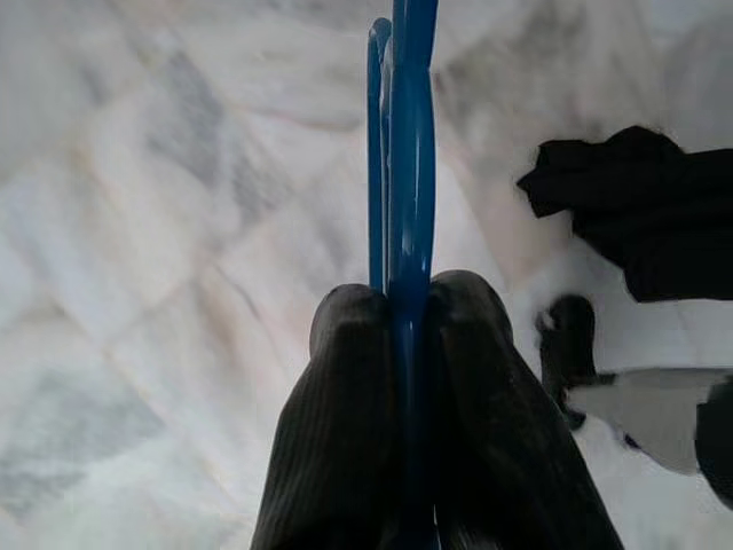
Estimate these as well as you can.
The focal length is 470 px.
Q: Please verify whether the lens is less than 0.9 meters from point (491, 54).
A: yes
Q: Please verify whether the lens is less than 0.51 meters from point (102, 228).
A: no
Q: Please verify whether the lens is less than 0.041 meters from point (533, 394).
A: no
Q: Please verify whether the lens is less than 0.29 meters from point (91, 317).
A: no
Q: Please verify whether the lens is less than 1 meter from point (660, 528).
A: yes
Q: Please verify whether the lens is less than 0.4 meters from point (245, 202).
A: no
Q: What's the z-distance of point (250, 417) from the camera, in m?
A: Maybe 0.653 meters.
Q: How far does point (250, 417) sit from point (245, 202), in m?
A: Around 0.302 meters.
